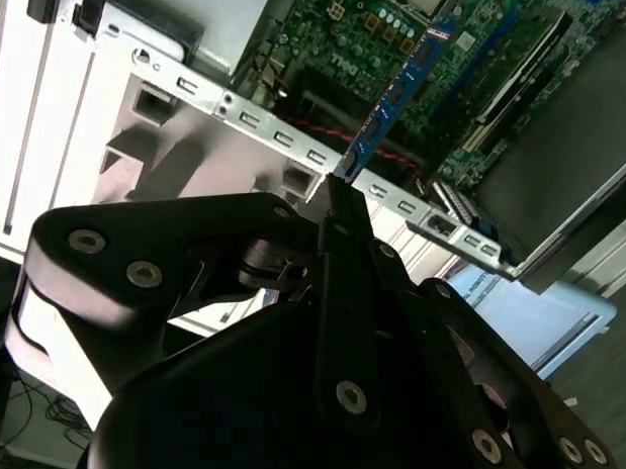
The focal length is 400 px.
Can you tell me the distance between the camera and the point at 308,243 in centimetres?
11.7

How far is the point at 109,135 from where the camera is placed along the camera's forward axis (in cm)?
40.2

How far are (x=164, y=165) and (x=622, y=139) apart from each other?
0.348m

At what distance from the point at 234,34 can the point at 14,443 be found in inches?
94.96

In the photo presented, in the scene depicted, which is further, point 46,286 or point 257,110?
point 257,110

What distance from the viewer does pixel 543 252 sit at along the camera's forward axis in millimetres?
276

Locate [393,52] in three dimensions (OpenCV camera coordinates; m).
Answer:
(0.071, -0.160, 0.349)

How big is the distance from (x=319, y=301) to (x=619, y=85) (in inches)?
13.21

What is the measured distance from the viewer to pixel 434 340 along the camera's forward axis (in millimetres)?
87

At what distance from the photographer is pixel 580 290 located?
48.2 centimetres

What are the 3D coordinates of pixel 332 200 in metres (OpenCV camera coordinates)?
(0.007, -0.012, 0.140)

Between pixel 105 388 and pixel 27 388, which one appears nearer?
pixel 105 388

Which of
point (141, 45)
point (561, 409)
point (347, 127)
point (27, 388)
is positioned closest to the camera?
point (561, 409)

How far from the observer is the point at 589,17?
33.4cm

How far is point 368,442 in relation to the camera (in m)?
0.066

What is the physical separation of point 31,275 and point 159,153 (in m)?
0.358

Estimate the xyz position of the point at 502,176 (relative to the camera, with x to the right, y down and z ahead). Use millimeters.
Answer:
(180, -55, 379)

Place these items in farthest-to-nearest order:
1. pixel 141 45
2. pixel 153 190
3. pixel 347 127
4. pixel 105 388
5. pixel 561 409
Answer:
pixel 153 190 > pixel 347 127 > pixel 141 45 > pixel 561 409 > pixel 105 388

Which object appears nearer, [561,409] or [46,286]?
[46,286]

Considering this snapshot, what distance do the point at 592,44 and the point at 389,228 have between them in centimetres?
25.1

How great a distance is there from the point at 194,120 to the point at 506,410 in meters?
0.367

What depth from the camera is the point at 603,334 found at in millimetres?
1733

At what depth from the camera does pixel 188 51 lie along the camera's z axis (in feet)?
0.687
